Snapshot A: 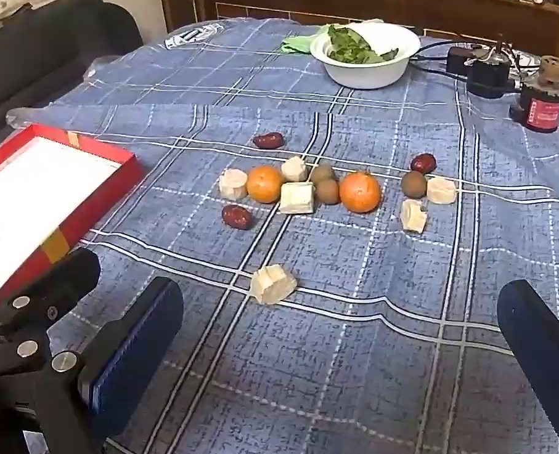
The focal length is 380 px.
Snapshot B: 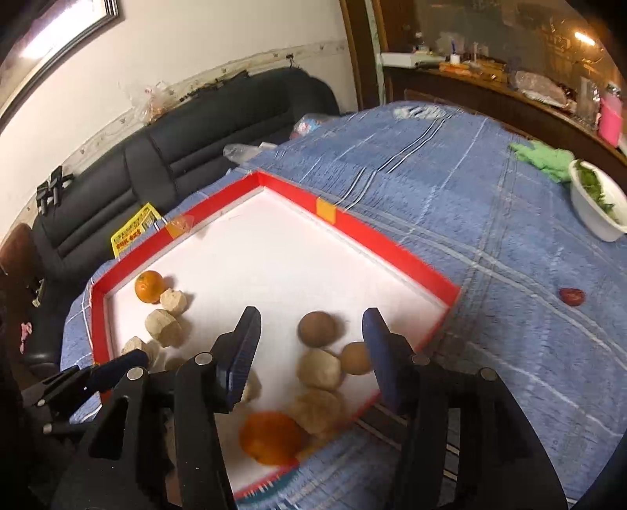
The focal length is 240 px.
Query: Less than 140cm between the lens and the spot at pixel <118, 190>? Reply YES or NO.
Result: YES
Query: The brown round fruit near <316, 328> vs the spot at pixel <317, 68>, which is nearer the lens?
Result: the brown round fruit near <316, 328>
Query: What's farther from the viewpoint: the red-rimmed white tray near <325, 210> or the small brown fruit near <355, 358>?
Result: the red-rimmed white tray
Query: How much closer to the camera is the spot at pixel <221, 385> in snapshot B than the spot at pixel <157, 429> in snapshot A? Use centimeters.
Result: 13.3cm
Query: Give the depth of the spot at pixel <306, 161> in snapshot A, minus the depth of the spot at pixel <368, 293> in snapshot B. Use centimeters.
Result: 19.5cm
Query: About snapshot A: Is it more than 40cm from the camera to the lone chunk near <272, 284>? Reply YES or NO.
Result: NO
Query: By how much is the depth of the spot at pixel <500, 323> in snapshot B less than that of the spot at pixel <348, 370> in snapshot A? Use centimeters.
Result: 8.4cm
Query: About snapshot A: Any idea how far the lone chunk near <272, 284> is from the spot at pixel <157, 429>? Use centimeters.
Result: 12.3cm
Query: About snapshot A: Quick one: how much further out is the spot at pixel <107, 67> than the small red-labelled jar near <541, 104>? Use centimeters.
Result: 30.4cm
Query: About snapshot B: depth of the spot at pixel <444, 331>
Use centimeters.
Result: 14.4cm
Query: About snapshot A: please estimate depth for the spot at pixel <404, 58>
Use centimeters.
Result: 41.1cm
